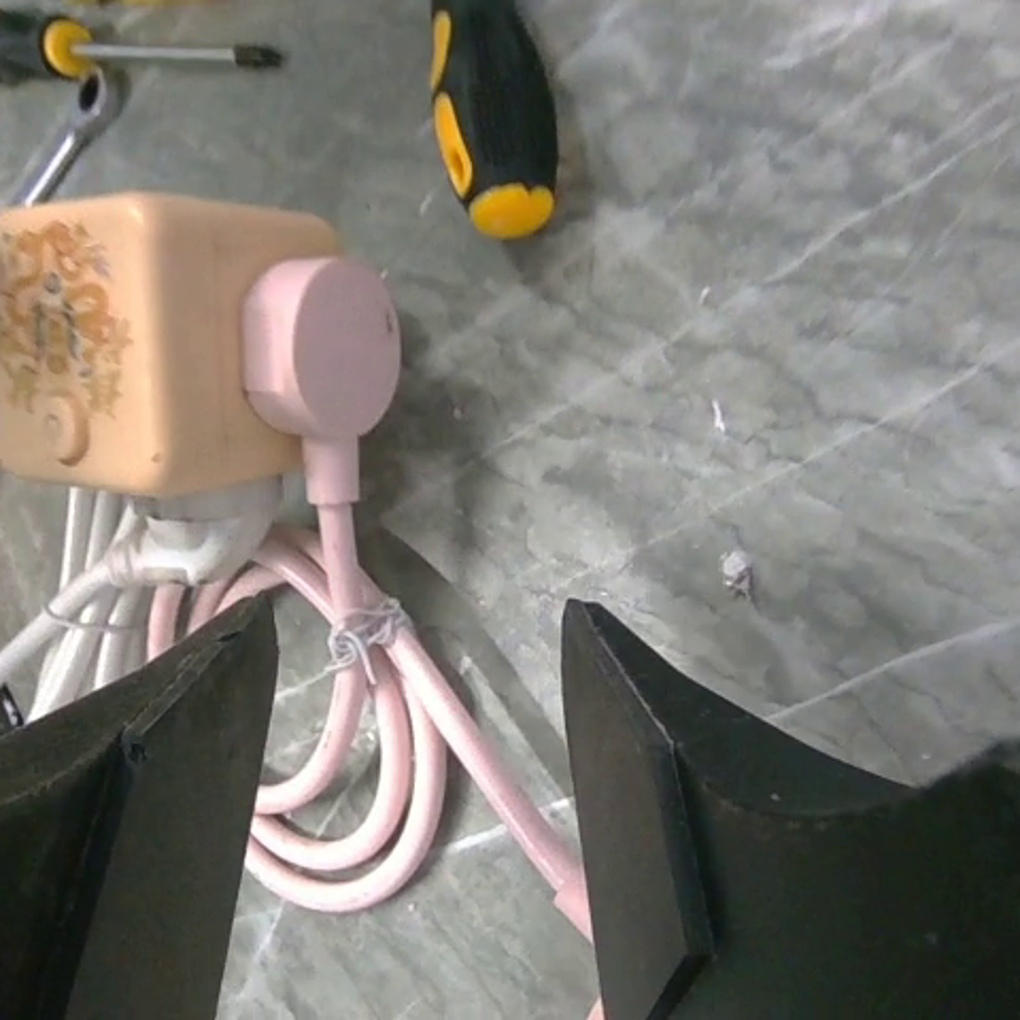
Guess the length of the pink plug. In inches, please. 1.9
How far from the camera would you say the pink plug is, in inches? 7.0
